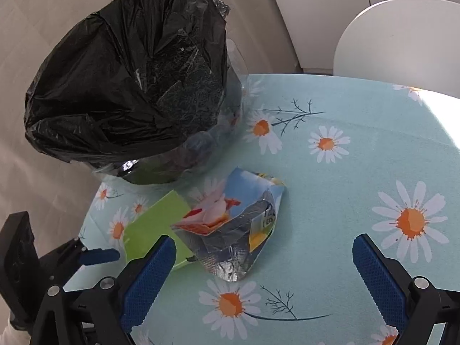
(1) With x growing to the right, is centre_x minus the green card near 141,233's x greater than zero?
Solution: Yes.
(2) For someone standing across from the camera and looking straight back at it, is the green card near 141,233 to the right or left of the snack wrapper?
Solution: Right.
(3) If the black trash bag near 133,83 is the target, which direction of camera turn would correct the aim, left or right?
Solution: Left.
